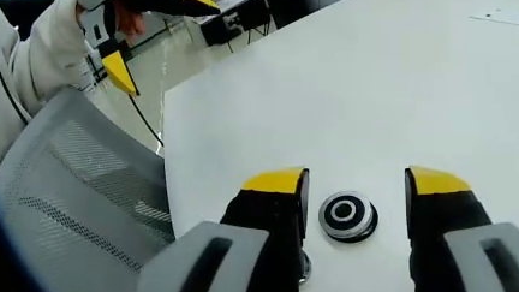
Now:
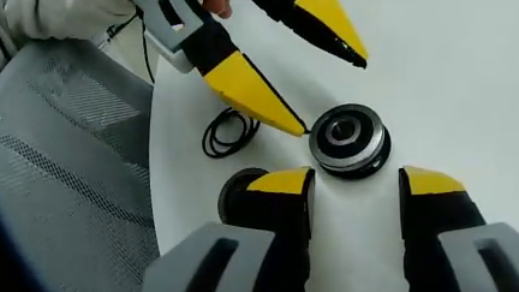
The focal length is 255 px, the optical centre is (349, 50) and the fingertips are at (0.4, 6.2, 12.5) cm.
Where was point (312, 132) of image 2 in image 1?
[321, 210]
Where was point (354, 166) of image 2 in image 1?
[352, 235]
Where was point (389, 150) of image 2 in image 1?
[377, 222]
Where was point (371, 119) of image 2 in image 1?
[363, 202]
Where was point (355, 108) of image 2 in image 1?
[351, 194]
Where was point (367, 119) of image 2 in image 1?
[360, 202]
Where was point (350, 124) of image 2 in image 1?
[347, 206]
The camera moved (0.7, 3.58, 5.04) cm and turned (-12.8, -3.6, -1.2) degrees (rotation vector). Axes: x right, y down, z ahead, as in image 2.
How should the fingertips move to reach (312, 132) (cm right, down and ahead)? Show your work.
Same point in image 1: (321, 210)
Lens distortion: too large to triangulate
Depth by eye ≈ 13.5 cm
Right of the camera ≈ -2.0 cm
Down from the camera ≈ 4.6 cm
Offset = (right, down, depth) − fingertips = (-2.0, 4.6, 13.5) − (0.4, 6.2, 12.5) = (-2.4, -1.6, 1.0) cm
Between the fingers? maybe
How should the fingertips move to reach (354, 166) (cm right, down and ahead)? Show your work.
Same point in image 1: (352, 235)
Lens distortion: too large to triangulate
Depth by eye ≈ 11.6 cm
Right of the camera ≈ 0.2 cm
Down from the camera ≈ 5.7 cm
Offset = (right, down, depth) − fingertips = (0.2, 5.7, 11.6) − (0.4, 6.2, 12.5) = (-0.2, -0.5, -0.9) cm
Between the fingers? yes
